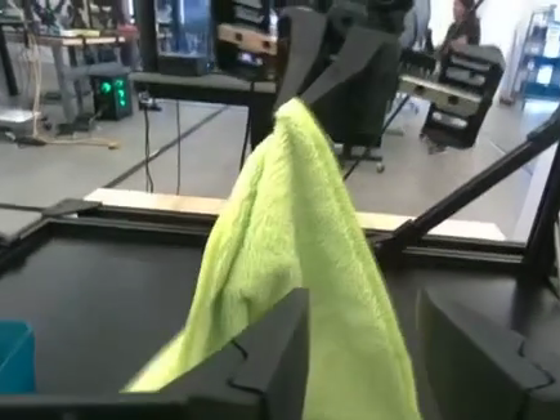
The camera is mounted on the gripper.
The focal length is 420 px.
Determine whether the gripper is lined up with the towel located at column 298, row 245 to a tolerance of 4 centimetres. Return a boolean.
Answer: true
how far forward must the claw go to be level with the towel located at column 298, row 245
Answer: Still 3 centimetres.
